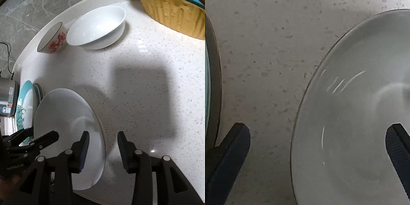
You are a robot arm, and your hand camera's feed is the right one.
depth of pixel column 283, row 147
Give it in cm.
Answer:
About 14.9cm
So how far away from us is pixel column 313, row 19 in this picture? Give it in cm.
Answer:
About 16.2cm
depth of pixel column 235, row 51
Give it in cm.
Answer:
About 14.5cm
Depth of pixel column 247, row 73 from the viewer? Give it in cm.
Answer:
About 14.7cm
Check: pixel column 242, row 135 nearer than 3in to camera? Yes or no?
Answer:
No
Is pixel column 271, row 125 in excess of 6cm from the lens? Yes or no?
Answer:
Yes
